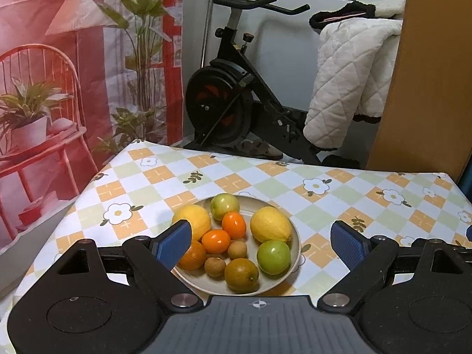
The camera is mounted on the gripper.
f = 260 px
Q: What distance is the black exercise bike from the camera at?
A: Around 1.259 m
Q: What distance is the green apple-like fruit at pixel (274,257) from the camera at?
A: Around 0.316 m
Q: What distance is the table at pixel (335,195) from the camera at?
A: Around 0.505 m
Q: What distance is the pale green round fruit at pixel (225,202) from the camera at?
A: Around 0.394 m
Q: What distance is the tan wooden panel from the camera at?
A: Around 0.499 m
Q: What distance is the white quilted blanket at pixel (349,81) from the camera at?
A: Around 0.793 m
